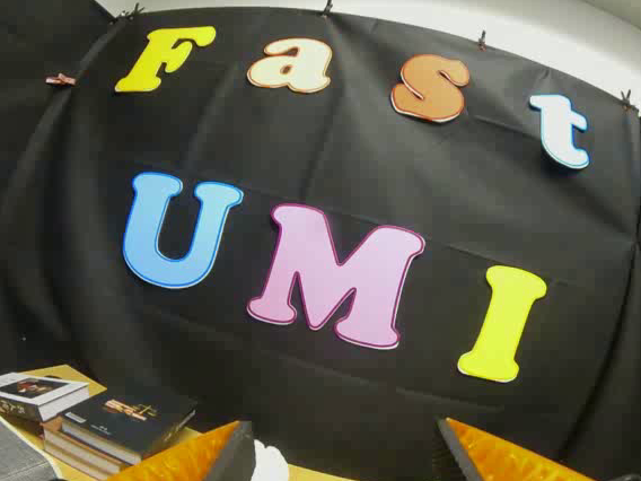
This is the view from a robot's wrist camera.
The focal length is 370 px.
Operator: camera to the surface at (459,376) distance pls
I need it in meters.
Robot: 0.779 meters.
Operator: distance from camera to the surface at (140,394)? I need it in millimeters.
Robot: 601 millimeters.
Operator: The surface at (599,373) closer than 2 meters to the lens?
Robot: Yep.
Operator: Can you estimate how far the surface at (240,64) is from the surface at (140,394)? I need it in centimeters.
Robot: 99.2 centimeters.
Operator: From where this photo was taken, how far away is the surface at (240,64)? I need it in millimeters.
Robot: 955 millimeters.
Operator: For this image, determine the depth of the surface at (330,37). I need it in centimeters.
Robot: 95.7 centimeters.
